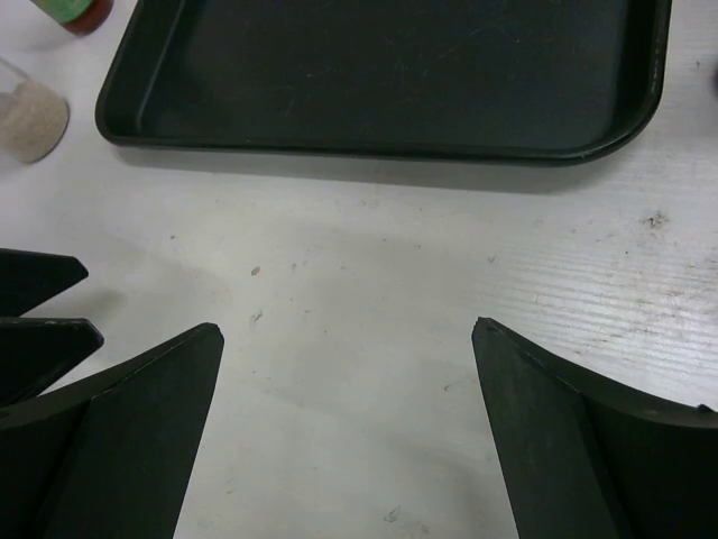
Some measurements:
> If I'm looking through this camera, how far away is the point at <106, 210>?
31.2 cm
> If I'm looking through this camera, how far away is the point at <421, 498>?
19.1 cm
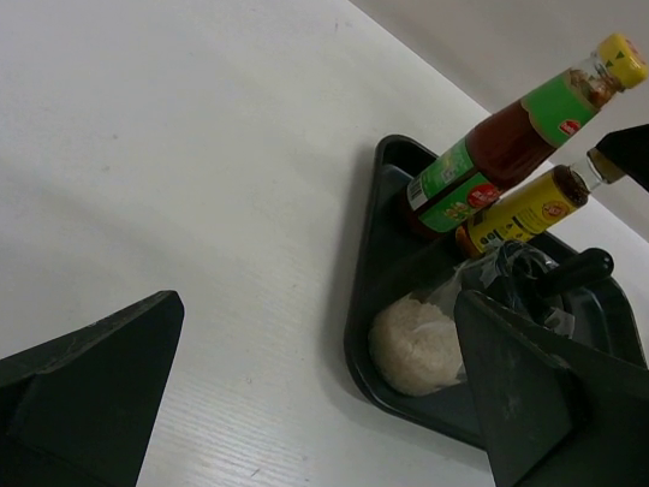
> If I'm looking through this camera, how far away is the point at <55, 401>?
8.4 cm
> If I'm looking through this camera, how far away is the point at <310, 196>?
34.6 cm
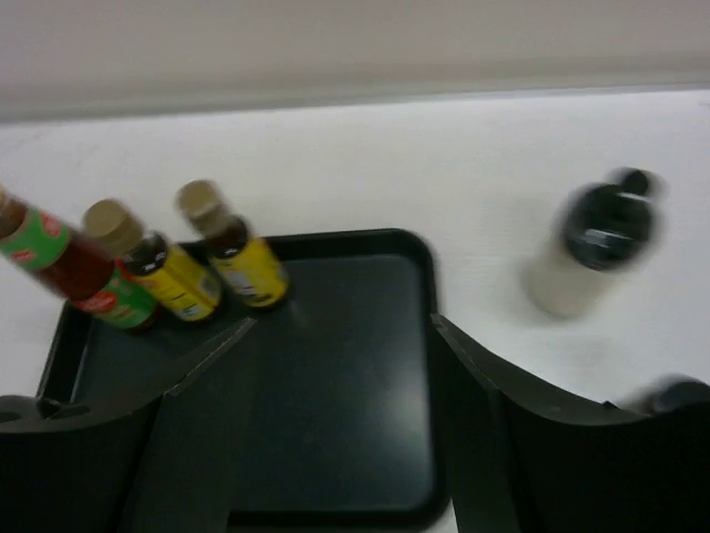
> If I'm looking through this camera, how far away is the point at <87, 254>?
29.7 cm
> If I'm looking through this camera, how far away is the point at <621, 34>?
40.5 cm
